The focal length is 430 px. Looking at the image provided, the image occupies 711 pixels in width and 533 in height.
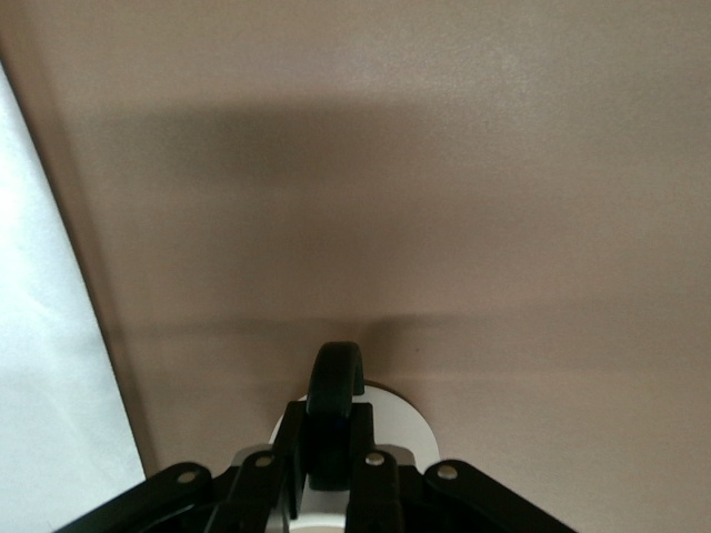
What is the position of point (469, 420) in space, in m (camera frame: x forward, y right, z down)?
(0.221, 0.057, 0.078)

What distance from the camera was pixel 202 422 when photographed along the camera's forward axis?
231 mm

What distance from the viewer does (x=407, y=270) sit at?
0.645 feet

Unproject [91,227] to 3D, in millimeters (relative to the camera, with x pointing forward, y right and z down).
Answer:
(199, -124, -19)

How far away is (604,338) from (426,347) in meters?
0.084

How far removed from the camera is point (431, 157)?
0.590 feet

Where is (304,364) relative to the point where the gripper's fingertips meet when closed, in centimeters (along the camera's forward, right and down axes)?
(5.2, -1.6, -1.1)

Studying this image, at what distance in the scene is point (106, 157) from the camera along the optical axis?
188mm

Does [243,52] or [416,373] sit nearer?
[243,52]

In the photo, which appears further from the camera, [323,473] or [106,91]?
[106,91]

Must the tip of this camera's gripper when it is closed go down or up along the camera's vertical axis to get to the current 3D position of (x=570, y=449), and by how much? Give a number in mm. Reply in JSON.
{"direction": "down", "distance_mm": 35}

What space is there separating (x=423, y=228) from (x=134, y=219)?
13.2 centimetres

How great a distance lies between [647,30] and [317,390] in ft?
0.594

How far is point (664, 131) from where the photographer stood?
0.561 feet

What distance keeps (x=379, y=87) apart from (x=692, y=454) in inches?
9.45

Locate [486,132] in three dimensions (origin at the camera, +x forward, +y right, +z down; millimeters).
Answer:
(175, 52, -56)

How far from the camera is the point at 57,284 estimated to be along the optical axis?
0.675 ft

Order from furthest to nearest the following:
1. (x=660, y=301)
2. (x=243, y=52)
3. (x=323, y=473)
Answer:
(x=660, y=301) > (x=243, y=52) > (x=323, y=473)

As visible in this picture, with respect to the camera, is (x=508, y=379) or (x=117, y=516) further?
(x=508, y=379)

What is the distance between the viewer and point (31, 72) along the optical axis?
17.8 cm

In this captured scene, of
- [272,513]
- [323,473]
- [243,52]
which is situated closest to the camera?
[272,513]

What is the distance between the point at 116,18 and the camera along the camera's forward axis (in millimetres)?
169

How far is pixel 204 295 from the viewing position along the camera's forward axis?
20.7 centimetres

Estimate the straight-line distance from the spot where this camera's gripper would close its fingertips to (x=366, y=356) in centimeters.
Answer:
5.3

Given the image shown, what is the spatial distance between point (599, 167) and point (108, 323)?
239mm

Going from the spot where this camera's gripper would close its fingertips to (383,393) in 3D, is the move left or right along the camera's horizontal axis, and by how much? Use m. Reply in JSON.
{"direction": "right", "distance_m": 0.024}

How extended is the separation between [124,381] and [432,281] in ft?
0.554
